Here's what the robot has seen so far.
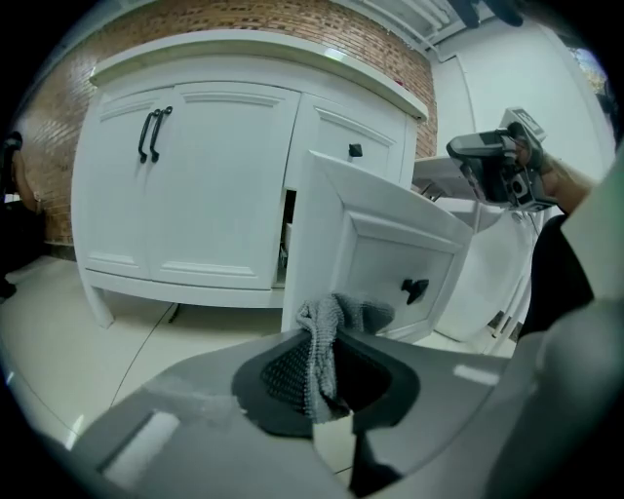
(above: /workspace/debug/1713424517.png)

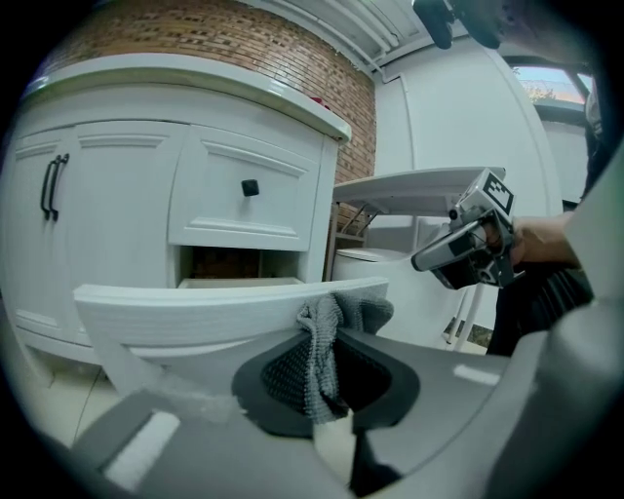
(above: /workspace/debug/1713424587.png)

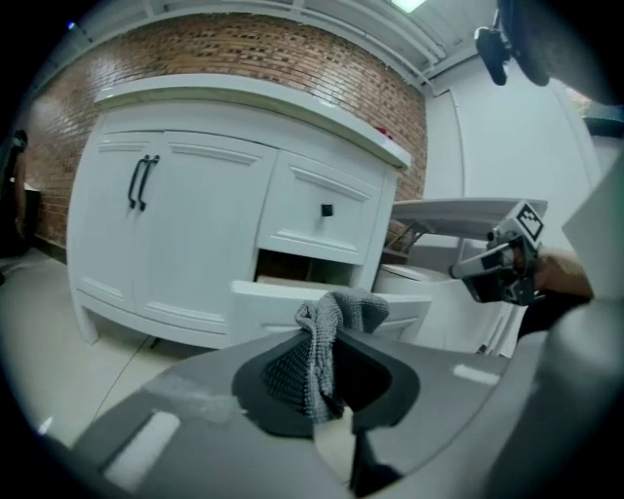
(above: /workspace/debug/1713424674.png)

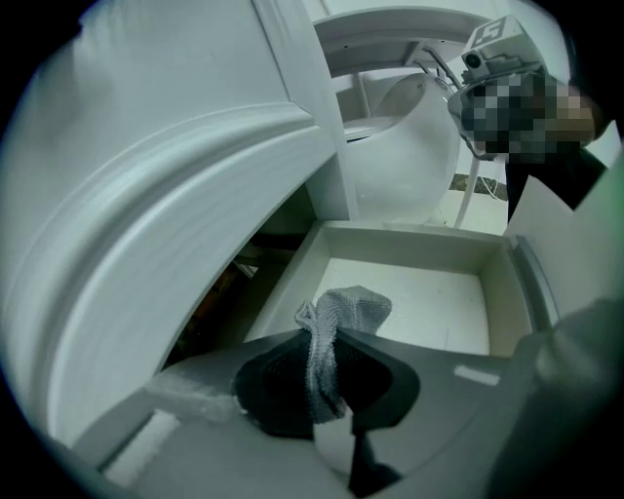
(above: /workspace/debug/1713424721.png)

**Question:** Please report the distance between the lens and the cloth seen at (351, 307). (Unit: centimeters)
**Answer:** Approximately 11.4cm.

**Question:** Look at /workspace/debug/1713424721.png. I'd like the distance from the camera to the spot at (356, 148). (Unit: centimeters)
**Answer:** Approximately 37.0cm.

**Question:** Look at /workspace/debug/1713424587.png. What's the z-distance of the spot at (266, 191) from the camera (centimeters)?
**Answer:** Approximately 27.9cm.

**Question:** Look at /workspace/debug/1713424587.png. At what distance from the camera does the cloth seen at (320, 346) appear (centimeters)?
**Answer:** Approximately 8.3cm.

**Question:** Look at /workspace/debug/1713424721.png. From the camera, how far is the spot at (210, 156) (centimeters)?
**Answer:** Approximately 3.6cm.

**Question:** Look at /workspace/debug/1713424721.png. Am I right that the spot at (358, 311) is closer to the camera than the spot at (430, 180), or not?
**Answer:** Yes.

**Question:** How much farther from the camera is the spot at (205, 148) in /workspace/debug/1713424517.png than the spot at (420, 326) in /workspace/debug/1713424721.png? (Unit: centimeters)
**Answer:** 8.7cm.

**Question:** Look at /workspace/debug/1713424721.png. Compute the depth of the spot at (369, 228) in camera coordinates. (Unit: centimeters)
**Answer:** Approximately 15.9cm.

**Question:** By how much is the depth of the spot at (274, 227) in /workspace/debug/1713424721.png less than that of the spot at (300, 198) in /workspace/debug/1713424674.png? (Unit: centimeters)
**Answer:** 6.0cm.

